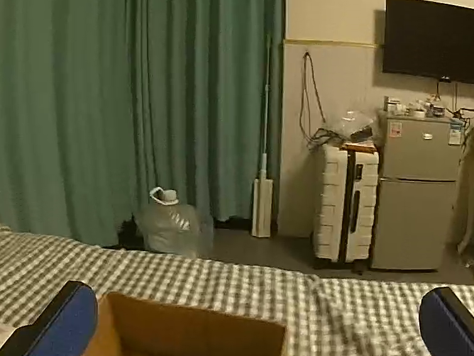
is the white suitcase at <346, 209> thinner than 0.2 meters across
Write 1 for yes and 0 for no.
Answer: 0
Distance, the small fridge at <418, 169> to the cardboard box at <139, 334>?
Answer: 1.58 meters
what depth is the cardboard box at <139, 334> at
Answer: 0.43 meters
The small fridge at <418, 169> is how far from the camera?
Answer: 1.71 meters
